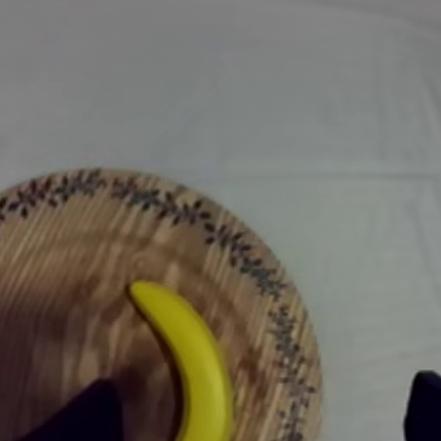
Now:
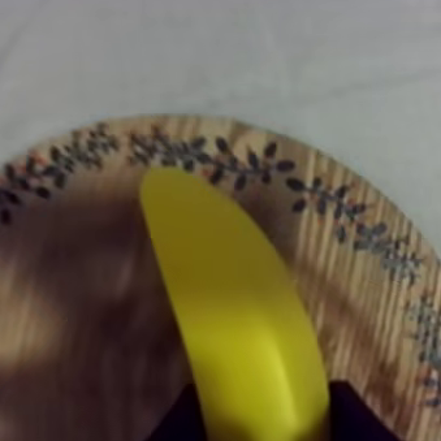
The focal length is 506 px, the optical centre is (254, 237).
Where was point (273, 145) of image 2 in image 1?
[200, 201]
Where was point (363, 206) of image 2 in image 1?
[249, 246]
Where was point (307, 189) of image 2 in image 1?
[216, 231]
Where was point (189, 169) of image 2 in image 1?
[146, 207]
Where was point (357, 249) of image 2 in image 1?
[242, 272]
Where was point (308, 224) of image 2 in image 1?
[213, 252]
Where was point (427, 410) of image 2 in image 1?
[279, 385]
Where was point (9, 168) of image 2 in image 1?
[33, 182]
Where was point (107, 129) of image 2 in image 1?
[101, 173]
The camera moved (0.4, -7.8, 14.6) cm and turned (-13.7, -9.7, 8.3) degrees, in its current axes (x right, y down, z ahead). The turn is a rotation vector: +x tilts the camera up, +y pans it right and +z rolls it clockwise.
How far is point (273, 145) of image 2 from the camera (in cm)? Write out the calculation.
In image 1: (200, 201)
Lens distortion: small
With the camera's turn undone = (200, 201) rotated by (13.7, 9.7, -8.3) degrees = (272, 78)
Disparity in y = 78 - 145 = -67 px
Pixels from centre = 78 - 237 = -159 px
Depth = (focal length × move down - pixels from centre × move ahead) / disparity = (506 × (-7.8) - (-159) × 14.6) / (-67) = (-3946.8 - (-2321.4)) / (-67) = -1625.4 / (-67) = 24.3 cm
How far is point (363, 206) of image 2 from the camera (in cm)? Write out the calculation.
In image 1: (249, 246)
Lens distortion: small
With the camera's turn undone = (249, 246) rotated by (13.7, 9.7, -8.3) degrees = (329, 117)
Disparity in y = 117 - 206 = -89 px
Pixels from centre = 117 - 237 = -120 px
Depth = (focal length × move down - pixels from centre × move ahead) / disparity = (506 × (-7.8) - (-120) × 14.6) / (-89) = (-3946.8 - (-1752)) / (-89) = -2194.8 / (-89) = 24.7 cm
